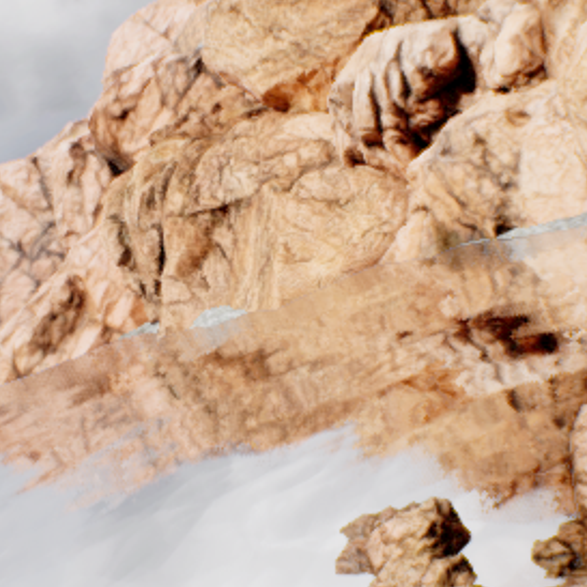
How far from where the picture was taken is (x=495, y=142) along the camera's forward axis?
37174 mm

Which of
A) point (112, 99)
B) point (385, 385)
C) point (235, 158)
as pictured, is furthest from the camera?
point (112, 99)

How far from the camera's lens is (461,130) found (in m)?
38.1

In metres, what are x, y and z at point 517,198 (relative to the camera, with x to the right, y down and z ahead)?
(11.14, -4.80, 36.80)

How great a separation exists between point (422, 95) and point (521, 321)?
2614 centimetres

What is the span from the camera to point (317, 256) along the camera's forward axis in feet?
154

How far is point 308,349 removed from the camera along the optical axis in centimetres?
3049

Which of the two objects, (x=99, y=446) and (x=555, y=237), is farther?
(x=555, y=237)

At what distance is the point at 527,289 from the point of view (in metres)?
26.0

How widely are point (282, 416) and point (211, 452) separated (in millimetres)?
2654

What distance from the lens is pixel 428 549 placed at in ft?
38.7

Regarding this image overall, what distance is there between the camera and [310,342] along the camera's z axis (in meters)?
31.5

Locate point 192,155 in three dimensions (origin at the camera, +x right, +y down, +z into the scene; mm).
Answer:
(-9049, -11927, 59281)

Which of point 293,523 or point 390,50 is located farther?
point 390,50

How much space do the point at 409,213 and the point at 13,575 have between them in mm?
33403

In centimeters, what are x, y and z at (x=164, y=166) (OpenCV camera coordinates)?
(-1159, -1112, 5966)

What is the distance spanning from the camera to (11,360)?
229 ft

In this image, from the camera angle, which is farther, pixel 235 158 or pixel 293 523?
pixel 235 158

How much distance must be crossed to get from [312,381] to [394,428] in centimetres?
739

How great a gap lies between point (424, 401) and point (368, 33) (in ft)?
124

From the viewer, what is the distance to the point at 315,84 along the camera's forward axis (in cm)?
5475

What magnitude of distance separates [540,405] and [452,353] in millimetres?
5924

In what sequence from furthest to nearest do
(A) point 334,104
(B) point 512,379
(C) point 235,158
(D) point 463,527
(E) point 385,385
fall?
1. (C) point 235,158
2. (A) point 334,104
3. (E) point 385,385
4. (B) point 512,379
5. (D) point 463,527
